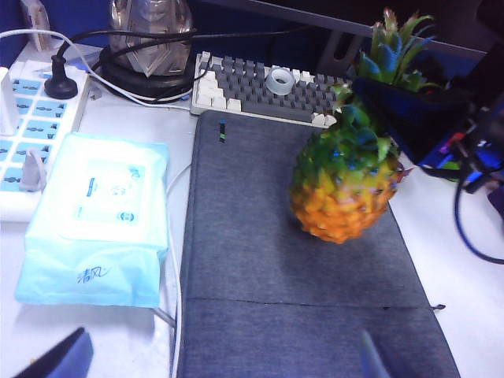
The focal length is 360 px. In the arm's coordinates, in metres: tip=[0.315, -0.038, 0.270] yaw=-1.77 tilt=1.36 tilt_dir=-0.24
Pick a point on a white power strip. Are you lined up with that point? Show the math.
White power strip: pixel (48, 118)
Going straight down, the gripper lands: below the image
Error right in the image ≈ -0.217 m
Error up in the image ≈ 0.337 m
Image right, in the arm's axes = (cos(yaw), sin(yaw)) = (cos(-1.77), sin(-1.77)) = (-0.198, -0.980)
Image up, in the arm's axes = (-sin(yaw), cos(yaw)) = (0.980, -0.198)
Move = error right * image right + error up * image up = -0.217 * (-0.198, -0.980) + 0.337 * (0.980, -0.198) = (0.373, 0.146) m
Target = tip + move = (0.315, -0.038) + (0.373, 0.146) = (0.688, 0.108) m
Distance to move = sqrt(0.373^2 + 0.146^2) = 0.401 m
Lined up (within 0.02 m)? 0.401 >= 0.02, so no
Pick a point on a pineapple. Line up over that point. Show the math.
Pineapple: pixel (349, 172)
Going straight down, the gripper lands: below the image
Error right in the image ≈ 0.111 m
Error up in the image ≈ 0.210 m
Image right, in the arm's axes = (cos(yaw), sin(yaw)) = (cos(-1.77), sin(-1.77)) = (-0.198, -0.980)
Image up, in the arm's axes = (-sin(yaw), cos(yaw)) = (0.980, -0.198)
Move = error right * image right + error up * image up = 0.111 * (-0.198, -0.980) + 0.210 * (0.980, -0.198) = (0.184, -0.150) m
Target = tip + move = (0.315, -0.038) + (0.184, -0.150) = (0.499, -0.188) m
Distance to move = sqrt(0.184^2 + (-0.150)^2) = 0.237 m
Already lined up (within 0.02 m)? 0.237 >= 0.02, so no
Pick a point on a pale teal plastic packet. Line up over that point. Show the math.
Pale teal plastic packet: pixel (97, 238)
Going straight down, the gripper lands: below the image
Error right in the image ≈ -0.103 m
Error up in the image ≈ 0.165 m
Image right, in the arm's axes = (cos(yaw), sin(yaw)) = (cos(-1.77), sin(-1.77)) = (-0.198, -0.980)
Image up, in the arm's axes = (-sin(yaw), cos(yaw)) = (0.980, -0.198)
Move = error right * image right + error up * image up = -0.103 * (-0.198, -0.980) + 0.165 * (0.980, -0.198) = (0.182, 0.068) m
Target = tip + move = (0.315, -0.038) + (0.182, 0.068) = (0.497, 0.030) m
Distance to move = sqrt(0.182^2 + 0.068^2) = 0.194 m
Already lined up (within 0.02 m)? 0.194 >= 0.02, so no
